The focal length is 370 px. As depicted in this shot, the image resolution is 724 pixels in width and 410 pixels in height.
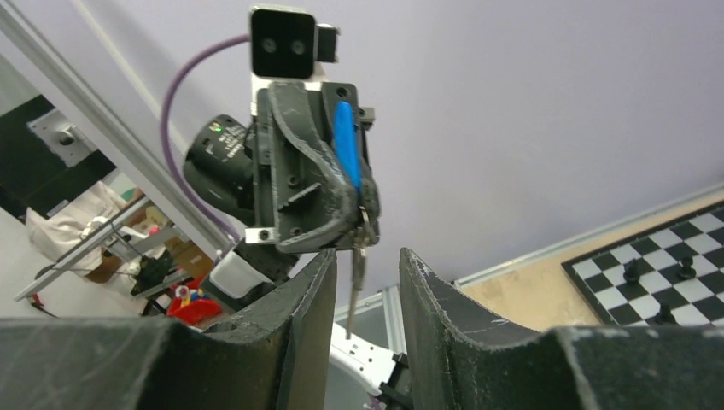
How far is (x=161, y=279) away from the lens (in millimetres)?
1430

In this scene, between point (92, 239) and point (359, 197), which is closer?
point (359, 197)

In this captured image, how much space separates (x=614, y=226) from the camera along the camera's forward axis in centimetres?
77.8

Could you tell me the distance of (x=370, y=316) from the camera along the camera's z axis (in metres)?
0.860

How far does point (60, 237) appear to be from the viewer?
4.232ft

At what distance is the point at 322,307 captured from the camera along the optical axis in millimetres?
102

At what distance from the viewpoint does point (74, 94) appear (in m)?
0.539

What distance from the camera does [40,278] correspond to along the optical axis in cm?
94.2

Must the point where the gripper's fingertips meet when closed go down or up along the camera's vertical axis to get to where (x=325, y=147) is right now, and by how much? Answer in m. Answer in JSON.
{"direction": "up", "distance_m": 0.056}

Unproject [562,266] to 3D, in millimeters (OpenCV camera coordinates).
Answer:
(384, 113, 733)

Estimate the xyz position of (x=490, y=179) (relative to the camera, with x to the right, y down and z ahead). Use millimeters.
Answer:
(240, -60, 731)

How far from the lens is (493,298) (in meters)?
0.751

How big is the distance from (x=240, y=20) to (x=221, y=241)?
402mm

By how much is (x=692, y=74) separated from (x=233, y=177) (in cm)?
77.3

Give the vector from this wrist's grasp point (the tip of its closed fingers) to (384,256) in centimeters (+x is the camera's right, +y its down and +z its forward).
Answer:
(3.7, 7.8, 68.7)

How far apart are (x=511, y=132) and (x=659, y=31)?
266 mm

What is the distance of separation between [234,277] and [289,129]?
1.167 ft

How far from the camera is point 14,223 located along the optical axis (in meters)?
2.290

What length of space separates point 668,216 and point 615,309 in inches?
10.19

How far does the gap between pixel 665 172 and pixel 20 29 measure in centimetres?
110.3

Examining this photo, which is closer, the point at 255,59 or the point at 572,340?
the point at 572,340

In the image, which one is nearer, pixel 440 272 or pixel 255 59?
pixel 255 59

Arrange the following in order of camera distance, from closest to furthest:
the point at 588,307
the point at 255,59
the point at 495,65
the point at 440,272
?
the point at 255,59 < the point at 495,65 < the point at 588,307 < the point at 440,272

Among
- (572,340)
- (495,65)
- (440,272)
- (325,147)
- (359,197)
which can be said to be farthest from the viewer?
(440,272)

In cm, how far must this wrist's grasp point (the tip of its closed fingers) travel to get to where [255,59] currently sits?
16.8

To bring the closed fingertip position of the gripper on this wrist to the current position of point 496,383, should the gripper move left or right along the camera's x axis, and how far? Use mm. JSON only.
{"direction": "right", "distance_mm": 17}

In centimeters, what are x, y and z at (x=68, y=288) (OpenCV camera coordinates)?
(-197.2, 51.3, 240.6)
